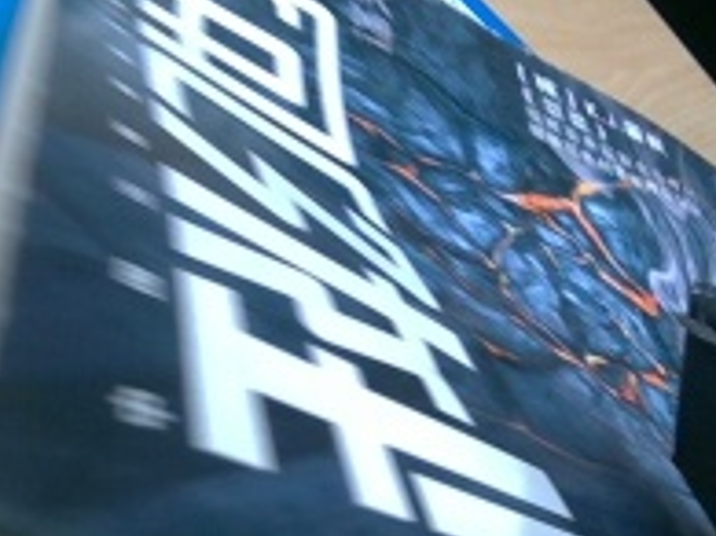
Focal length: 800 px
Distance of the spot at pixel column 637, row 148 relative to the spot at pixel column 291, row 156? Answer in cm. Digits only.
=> 14.4
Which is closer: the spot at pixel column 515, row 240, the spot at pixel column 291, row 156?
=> spot at pixel column 291, row 156
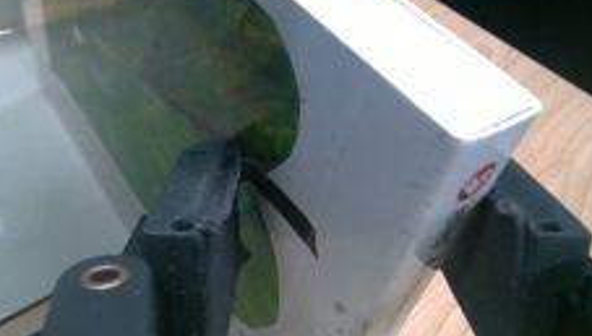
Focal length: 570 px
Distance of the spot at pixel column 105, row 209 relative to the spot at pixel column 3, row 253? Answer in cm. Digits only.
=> 3.6
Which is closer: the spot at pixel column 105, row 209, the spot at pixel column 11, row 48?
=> spot at pixel column 105, row 209
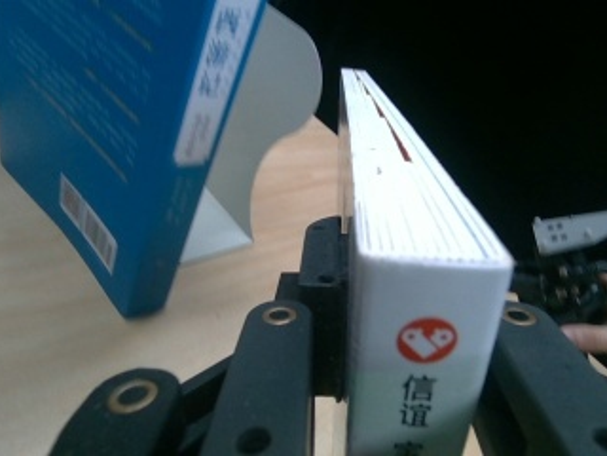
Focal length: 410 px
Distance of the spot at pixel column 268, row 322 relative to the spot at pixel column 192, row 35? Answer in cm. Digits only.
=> 13.3
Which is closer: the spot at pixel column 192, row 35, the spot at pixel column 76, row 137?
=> spot at pixel column 192, row 35
